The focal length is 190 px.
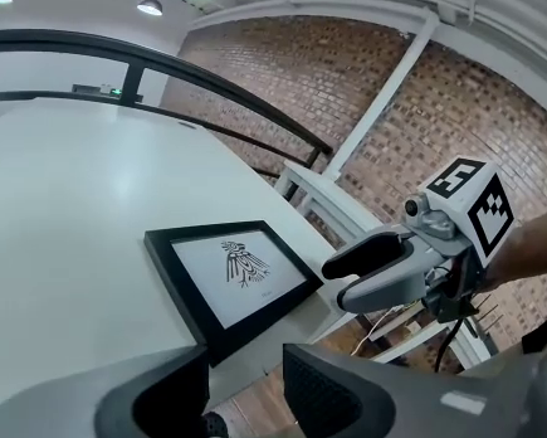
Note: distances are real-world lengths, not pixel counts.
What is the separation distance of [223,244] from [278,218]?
0.17 metres

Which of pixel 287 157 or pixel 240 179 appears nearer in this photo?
pixel 240 179

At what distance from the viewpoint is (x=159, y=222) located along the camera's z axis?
0.17 m

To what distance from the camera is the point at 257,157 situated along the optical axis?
244.2 cm

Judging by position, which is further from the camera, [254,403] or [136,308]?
[254,403]

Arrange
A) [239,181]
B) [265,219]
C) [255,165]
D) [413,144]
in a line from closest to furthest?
1. [265,219]
2. [239,181]
3. [413,144]
4. [255,165]

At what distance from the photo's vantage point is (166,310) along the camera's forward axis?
10.6 cm

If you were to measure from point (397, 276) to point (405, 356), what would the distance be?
1.89m

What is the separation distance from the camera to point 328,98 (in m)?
1.83

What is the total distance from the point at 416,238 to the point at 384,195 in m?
1.57

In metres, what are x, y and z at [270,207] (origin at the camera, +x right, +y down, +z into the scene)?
(-0.005, -0.023, 0.363)

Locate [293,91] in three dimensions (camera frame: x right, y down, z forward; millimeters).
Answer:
(256, -1491, 2085)

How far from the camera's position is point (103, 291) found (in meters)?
0.09

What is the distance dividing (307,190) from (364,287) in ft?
2.94

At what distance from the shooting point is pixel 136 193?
192 mm

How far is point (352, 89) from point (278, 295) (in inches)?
84.40

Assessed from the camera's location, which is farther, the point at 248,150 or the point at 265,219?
the point at 248,150

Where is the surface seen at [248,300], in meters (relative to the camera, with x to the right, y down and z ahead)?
(-0.020, 0.065, 0.142)

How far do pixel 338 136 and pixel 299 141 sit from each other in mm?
432

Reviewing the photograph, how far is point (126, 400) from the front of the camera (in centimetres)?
3.0

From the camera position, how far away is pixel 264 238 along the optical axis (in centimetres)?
23.1

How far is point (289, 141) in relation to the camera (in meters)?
2.13

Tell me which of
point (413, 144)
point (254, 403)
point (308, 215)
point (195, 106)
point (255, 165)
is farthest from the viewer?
point (195, 106)
